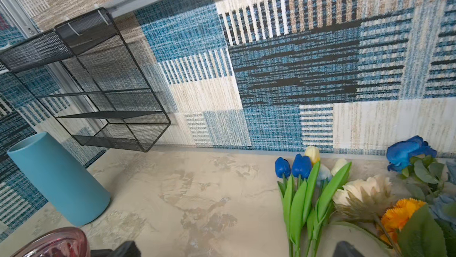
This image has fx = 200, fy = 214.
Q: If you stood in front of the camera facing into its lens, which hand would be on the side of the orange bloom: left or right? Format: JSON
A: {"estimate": "left"}
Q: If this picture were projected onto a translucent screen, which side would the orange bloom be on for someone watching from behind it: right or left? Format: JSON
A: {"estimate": "left"}
